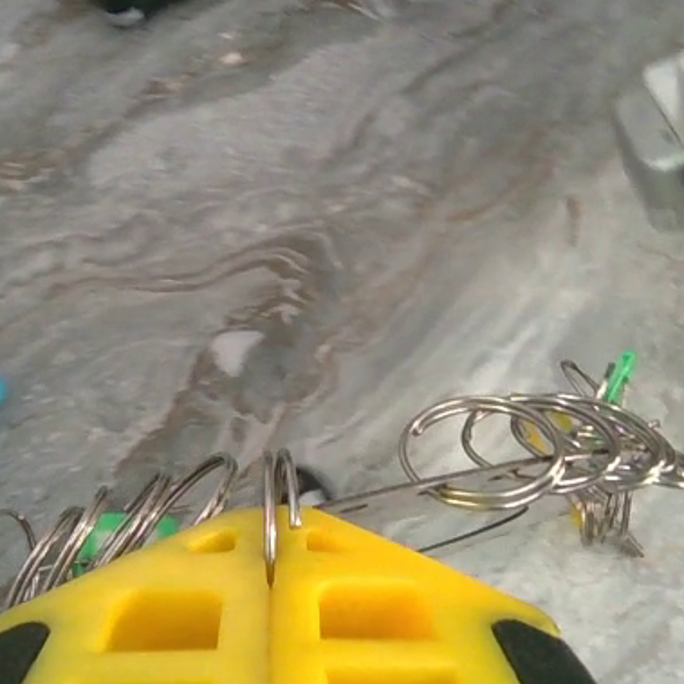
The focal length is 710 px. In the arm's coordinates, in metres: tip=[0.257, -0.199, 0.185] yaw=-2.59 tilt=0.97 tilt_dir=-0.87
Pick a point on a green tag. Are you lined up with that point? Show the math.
Green tag: at (618, 376)
Where the gripper would land if lowered vertically: (371, 625)
Error right in the picture ≈ 0.095 m
Error up in the picture ≈ 0.080 m
Picture right, in the arm's axes = (cos(yaw), sin(yaw)) = (cos(-2.59), sin(-2.59)) = (-0.852, -0.524)
Picture up, in the arm's axes = (-sin(yaw), cos(yaw)) = (0.524, -0.852)
Move = error right × picture right + error up × picture up = 0.095 × (-0.852, -0.524) + 0.080 × (0.524, -0.852) = (-0.039, -0.118) m
Target = tip + move = (0.257, -0.199) + (-0.039, -0.118) = (0.218, -0.317) m
Distance to move = √((-0.039)² + (-0.118)²) = 0.124 m
Lined up (within 0.02 m)? 0.124 ≥ 0.02, so no
